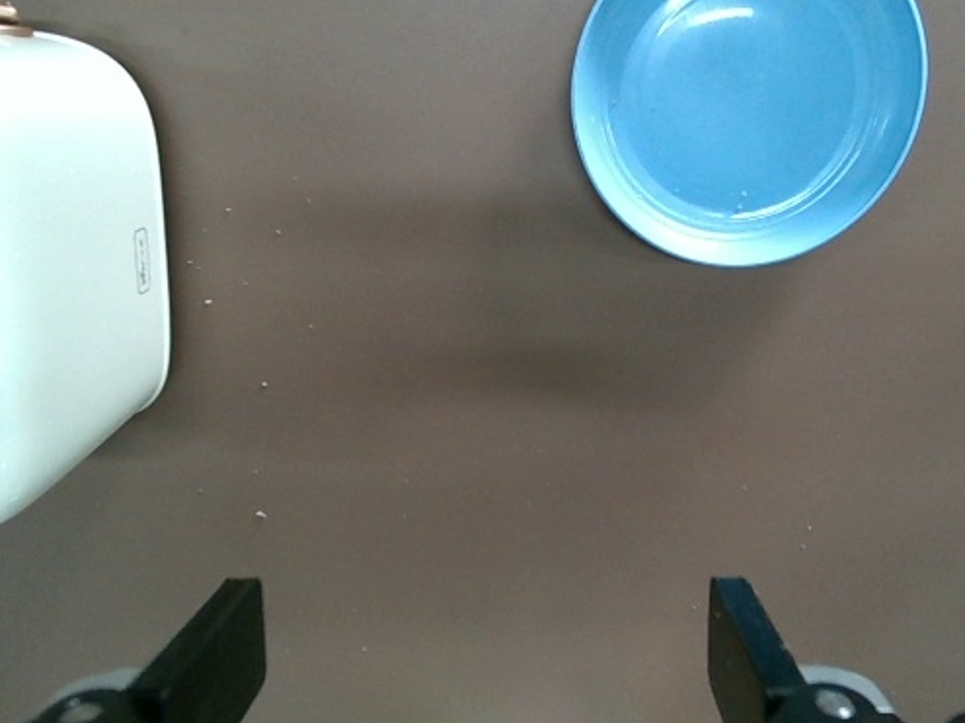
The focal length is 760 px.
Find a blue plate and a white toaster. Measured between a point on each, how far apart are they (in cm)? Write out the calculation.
Blue plate: pixel (753, 61), depth ≈ 43.1 cm
White toaster: pixel (38, 318), depth ≈ 33.6 cm
Difference across the image ≈ 37.8 cm
Depth difference = 43.1 - 33.6 = 9.5 cm
Total distance = √(difference across the image² + depth difference²) = √(37.8² + 9.5²) = 39.0 cm
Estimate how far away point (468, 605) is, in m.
0.557
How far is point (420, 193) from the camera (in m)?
0.459
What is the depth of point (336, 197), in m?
0.459
